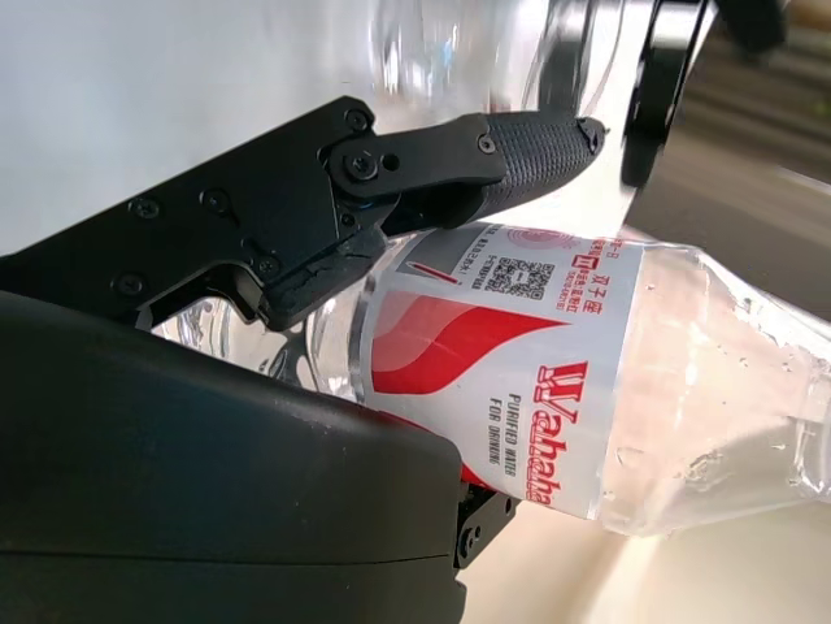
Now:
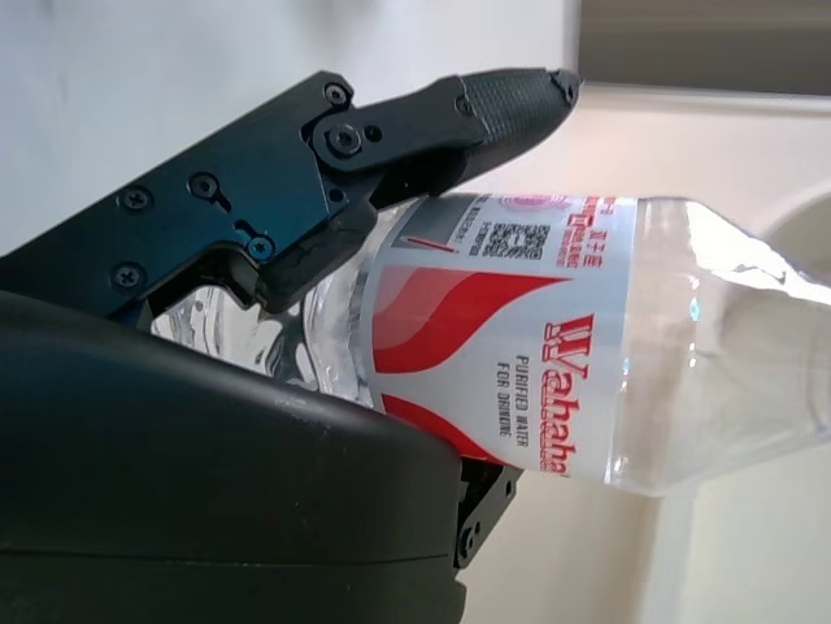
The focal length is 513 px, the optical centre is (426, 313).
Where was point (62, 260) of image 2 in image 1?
on the gripper
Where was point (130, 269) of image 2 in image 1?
on the gripper
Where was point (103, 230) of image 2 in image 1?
on the gripper
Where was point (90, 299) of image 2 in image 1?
on the gripper
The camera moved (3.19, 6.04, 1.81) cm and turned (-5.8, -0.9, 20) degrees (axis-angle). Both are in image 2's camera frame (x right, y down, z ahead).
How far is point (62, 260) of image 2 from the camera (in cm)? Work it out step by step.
Same point in image 1: it moves with the camera, so can't triangulate
Depth by eye ~ 6.5 cm
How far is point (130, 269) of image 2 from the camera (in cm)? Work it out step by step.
Same point in image 1: it moves with the camera, so can't triangulate
Depth by eye ~ 6.8 cm
